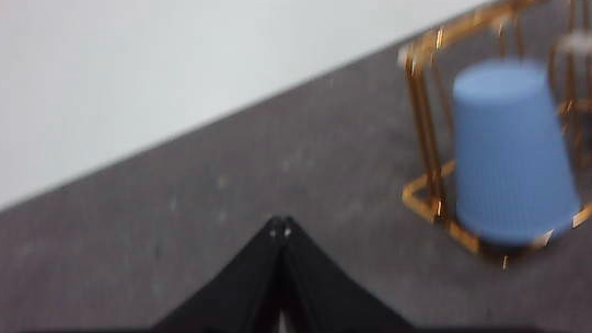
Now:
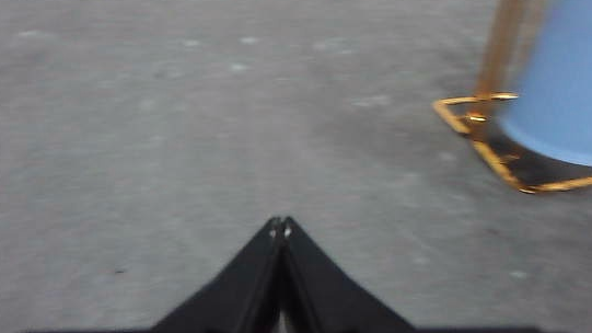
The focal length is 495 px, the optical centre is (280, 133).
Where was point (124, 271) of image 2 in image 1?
out of view
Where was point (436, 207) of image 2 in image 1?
[434, 308]
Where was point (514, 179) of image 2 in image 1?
[487, 254]
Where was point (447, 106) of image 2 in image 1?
[411, 196]
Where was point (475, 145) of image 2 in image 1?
[446, 229]
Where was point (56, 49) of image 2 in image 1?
[58, 257]
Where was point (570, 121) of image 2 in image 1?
[508, 208]
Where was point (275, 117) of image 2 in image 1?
hidden
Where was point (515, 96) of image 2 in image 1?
[460, 192]
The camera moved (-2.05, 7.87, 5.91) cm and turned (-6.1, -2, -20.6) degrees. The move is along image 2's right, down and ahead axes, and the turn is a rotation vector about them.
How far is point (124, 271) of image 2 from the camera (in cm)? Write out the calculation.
Match in image 1: out of view, so can't triangulate
Depth by eye ≈ 28.3 cm
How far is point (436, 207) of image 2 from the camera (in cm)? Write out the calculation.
Match in image 1: (434, 308)
Lens distortion: small
With the camera's turn undone = (434, 308) rotated by (6.1, 2, 20.6) degrees = (386, 297)
Disparity in y = 297 − 207 = 90 px
Pixels from centre = 297 − 133 = 164 px
Depth = (focal length × move down − pixels from centre × move ahead) / disparity = (495 × 7.87 − 164 × 5.91) / 90 = (3895.65 − 969.24) / 90 = 2926.41 / 90 = 32.5 cm
